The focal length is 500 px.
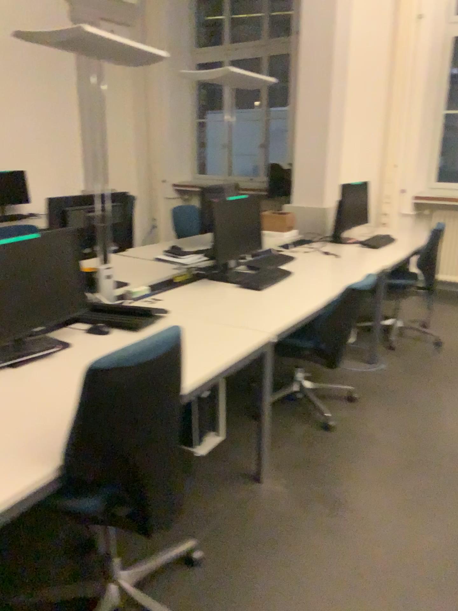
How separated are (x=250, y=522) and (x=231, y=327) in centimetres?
81

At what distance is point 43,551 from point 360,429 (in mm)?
1676

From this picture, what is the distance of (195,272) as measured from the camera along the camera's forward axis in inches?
123

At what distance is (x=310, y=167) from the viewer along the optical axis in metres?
4.70

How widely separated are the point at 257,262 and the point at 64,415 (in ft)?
6.84

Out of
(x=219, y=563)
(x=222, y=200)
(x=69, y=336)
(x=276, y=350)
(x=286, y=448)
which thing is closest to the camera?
(x=219, y=563)

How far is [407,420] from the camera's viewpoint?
286 centimetres

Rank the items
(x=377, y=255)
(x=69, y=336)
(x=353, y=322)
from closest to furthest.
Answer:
(x=69, y=336)
(x=377, y=255)
(x=353, y=322)

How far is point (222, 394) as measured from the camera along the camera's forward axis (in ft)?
8.12

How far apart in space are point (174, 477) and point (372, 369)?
1.73 m

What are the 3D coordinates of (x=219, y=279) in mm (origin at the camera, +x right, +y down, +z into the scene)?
(-50, -115, 2963)

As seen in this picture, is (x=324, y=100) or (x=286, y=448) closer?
(x=286, y=448)

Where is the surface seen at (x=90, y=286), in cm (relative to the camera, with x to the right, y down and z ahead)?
(-75, -7, 276)

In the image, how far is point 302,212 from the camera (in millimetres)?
4691

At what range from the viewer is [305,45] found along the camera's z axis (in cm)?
450

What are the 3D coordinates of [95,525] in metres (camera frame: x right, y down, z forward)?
(-0.40, 0.68, 1.52)

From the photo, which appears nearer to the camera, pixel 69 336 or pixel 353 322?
pixel 69 336

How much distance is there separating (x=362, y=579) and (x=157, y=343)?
3.93 ft

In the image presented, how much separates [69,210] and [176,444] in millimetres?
1302

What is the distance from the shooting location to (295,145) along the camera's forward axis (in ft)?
15.4

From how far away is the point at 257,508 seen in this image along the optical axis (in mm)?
2156

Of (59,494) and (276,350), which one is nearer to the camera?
(59,494)

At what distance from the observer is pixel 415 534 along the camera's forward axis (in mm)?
2018
